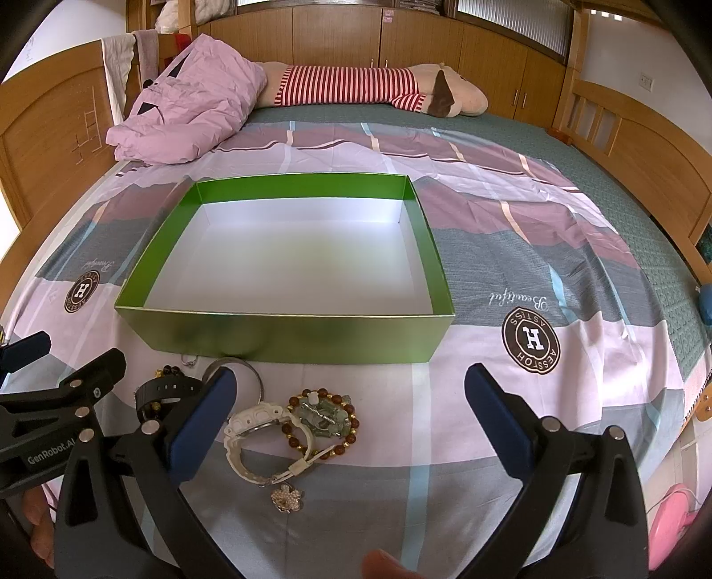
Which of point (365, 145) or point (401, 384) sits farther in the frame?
point (365, 145)

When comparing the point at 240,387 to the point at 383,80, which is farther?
the point at 383,80

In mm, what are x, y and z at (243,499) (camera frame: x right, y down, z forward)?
(-79, 153, 146)

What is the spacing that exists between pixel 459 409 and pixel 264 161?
0.516m

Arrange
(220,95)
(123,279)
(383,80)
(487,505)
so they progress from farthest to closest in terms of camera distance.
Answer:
(383,80) → (220,95) → (123,279) → (487,505)

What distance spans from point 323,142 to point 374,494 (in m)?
0.594

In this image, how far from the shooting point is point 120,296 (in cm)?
17.2

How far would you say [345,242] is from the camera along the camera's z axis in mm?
322

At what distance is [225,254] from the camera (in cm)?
30.5

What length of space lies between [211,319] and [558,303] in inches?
14.48

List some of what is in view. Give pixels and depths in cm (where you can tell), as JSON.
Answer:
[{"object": "flower brooch", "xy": [287, 497], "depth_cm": 14.9}, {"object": "white watch", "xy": [263, 438], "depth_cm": 18.0}, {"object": "brown bead bracelet", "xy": [351, 438]}]

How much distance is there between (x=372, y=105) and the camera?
840 millimetres

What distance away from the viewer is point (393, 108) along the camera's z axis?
83.3cm

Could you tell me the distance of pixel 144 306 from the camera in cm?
20.7

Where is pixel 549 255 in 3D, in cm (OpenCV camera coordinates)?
(29.2, -5.1, 32.7)

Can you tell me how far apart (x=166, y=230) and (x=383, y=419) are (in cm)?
28.3

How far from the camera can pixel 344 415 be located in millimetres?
186

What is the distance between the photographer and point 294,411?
192mm
